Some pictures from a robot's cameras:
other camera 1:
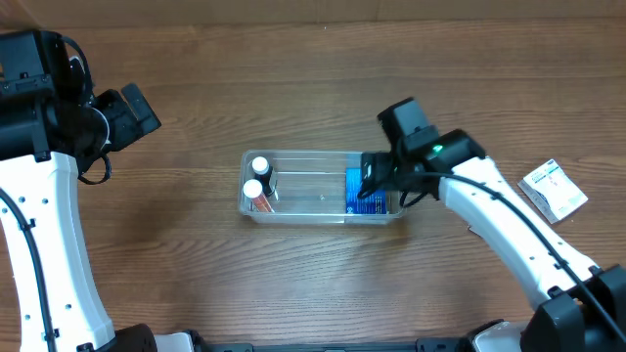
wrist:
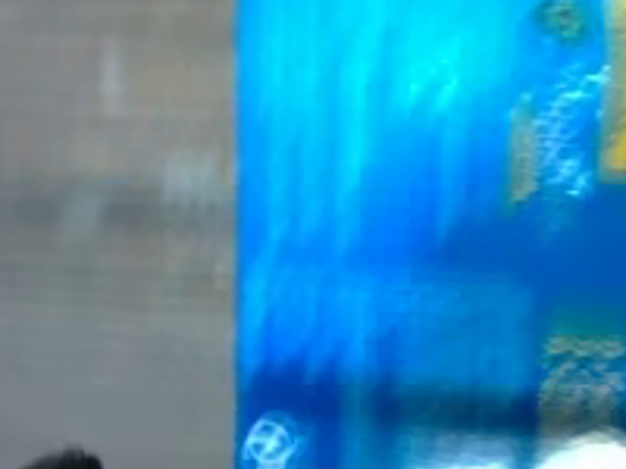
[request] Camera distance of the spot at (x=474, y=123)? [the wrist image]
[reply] 16.5 centimetres.
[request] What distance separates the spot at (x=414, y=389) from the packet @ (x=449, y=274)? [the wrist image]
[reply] 2.2 centimetres.
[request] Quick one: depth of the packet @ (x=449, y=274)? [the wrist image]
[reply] 17.3 centimetres.
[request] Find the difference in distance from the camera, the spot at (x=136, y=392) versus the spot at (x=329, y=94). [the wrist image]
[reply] 7.9 centimetres.
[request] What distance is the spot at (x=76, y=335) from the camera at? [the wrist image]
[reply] 25.3 centimetres.
